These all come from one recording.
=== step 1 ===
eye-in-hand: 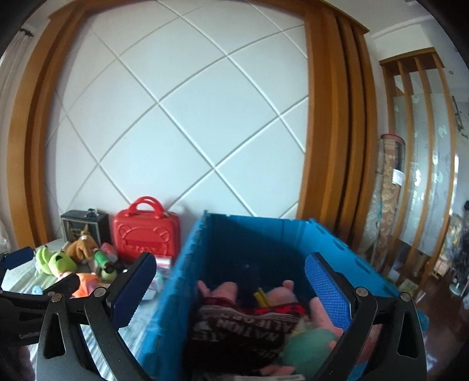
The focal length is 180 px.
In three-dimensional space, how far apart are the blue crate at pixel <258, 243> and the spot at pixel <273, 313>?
36.8cm
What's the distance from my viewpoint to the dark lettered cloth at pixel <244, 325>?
23.6cm
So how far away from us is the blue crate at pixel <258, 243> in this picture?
61.8cm
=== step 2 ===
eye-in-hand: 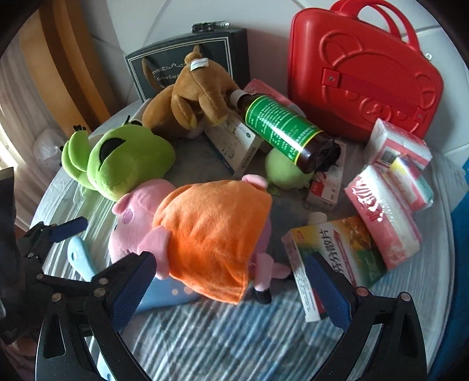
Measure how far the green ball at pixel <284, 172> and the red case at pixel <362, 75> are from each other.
19.3cm
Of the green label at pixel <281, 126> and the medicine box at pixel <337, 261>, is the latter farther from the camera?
no
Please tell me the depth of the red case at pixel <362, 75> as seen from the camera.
15.5cm
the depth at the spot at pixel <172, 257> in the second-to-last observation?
67.0cm
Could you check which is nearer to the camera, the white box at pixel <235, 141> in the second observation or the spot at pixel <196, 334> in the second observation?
the spot at pixel <196, 334> in the second observation
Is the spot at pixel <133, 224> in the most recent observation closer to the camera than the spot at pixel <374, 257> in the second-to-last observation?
yes
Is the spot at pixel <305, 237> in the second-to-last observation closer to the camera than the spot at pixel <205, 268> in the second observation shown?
no
